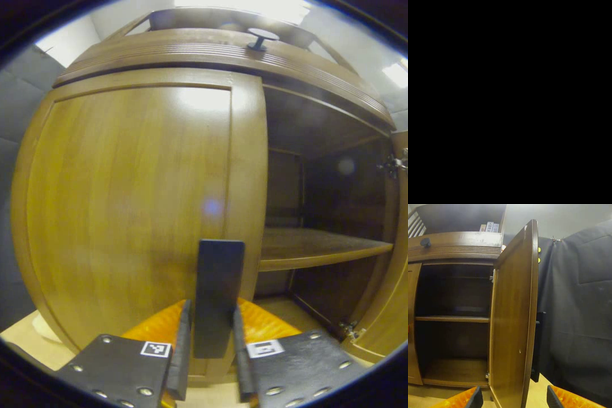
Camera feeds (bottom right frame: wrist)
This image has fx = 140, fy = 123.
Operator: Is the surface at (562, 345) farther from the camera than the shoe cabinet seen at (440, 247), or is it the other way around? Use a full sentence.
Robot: Of the pair the surface at (562, 345) and the shoe cabinet seen at (440, 247), the one farther out is the surface at (562, 345).
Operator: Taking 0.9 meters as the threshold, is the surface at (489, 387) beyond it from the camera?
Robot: no
